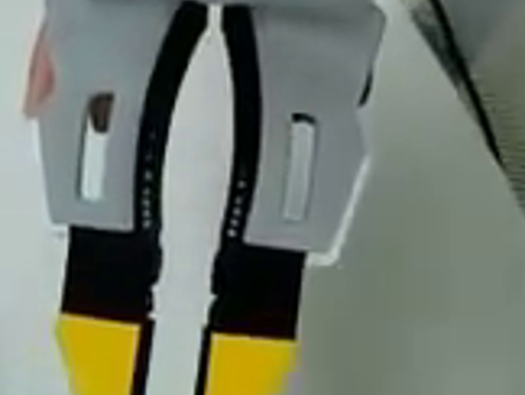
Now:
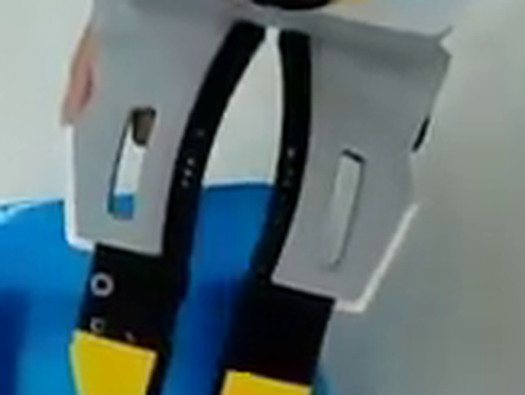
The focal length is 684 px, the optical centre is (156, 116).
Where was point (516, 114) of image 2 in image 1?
hidden
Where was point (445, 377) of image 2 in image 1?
out of view
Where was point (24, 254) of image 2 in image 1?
out of view
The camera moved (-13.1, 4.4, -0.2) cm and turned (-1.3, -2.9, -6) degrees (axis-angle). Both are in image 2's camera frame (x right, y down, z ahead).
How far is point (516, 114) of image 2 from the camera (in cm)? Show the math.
Same point in image 1: hidden, so can't triangulate
Estimated depth: about 29.8 cm
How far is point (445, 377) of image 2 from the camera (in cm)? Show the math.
Same point in image 1: out of view, so can't triangulate
Estimated depth: about 21.8 cm
